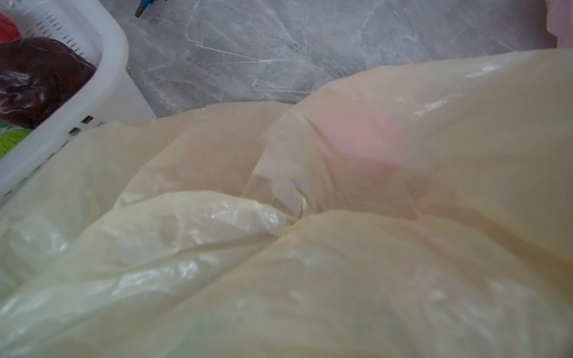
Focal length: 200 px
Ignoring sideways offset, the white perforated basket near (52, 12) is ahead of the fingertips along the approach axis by 10.5 inches.
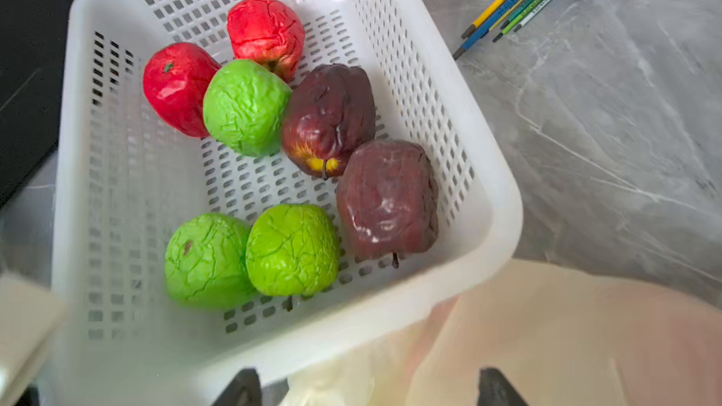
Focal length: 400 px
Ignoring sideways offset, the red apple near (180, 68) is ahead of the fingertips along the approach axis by 10.3 inches.
